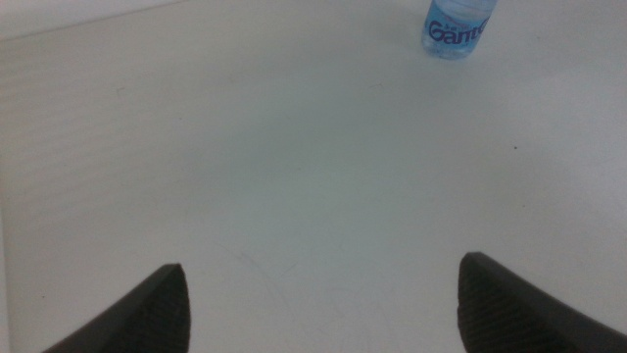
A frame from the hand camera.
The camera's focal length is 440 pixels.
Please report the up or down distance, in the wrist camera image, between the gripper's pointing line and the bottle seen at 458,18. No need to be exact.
0.06 m up
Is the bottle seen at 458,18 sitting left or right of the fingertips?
Right
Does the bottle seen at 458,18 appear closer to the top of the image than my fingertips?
Yes
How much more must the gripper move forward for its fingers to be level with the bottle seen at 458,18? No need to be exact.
0.38 m
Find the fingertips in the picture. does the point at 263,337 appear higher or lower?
Lower
